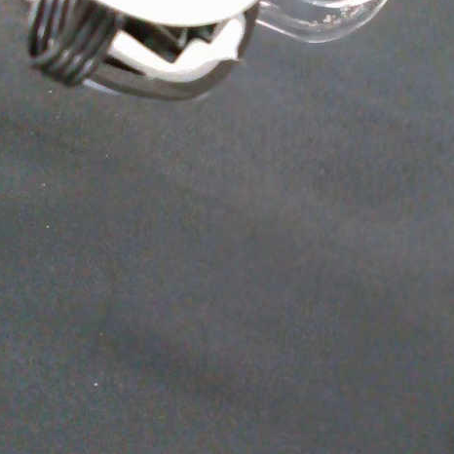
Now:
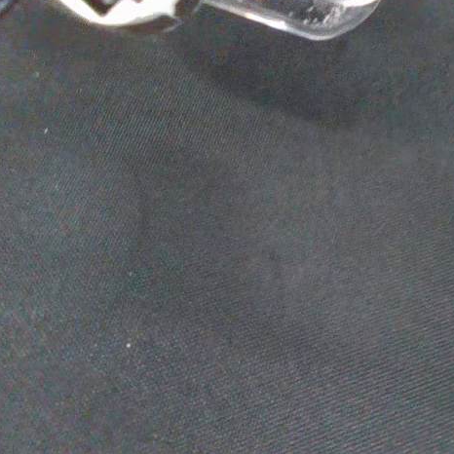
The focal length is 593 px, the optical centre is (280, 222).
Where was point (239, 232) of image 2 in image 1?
[180, 308]
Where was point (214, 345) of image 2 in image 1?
[156, 388]
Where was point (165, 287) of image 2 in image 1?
[124, 345]
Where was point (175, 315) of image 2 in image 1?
[130, 365]
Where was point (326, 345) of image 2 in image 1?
[234, 392]
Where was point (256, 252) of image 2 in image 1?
[191, 323]
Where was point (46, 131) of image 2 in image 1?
[48, 227]
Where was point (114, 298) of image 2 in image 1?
[88, 351]
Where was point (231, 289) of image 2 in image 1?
[171, 349]
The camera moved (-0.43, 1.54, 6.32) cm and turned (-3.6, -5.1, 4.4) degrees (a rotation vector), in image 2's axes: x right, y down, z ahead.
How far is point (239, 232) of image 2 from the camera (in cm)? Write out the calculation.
Same point in image 1: (180, 308)
Lens distortion: small
Corrected for the turn = (180, 308) rotated by (3.6, 5.1, -4.4) degrees = (239, 275)
Shift in y = 275 − 232 = 43 px
Pixels from centre = 275 − 222 = 53 px
Depth = (focal length × move down − pixels from centre × move ahead) / shift = (593 × 1.54 − 53 × 6.32) / 43 = (913.22 − 334.96) / 43 = 578.26 / 43 = 13.4 cm
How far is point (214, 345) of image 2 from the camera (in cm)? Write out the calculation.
Same point in image 1: (156, 388)
Lens distortion: small
Corrected for the turn = (156, 388) rotated by (3.6, 5.1, -4.4) degrees = (223, 353)
Shift in x = 223 − 214 = 9 px, too small to triangulate
Estimated depth ≈ 12.7 cm
